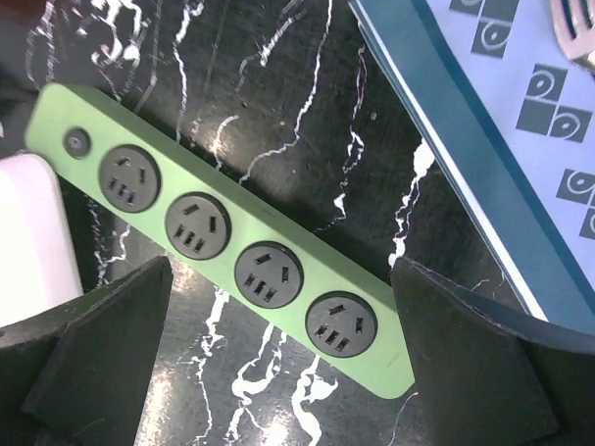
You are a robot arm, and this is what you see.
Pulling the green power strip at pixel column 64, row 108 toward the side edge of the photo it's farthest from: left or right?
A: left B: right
B
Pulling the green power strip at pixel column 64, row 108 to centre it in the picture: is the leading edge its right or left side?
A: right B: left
A
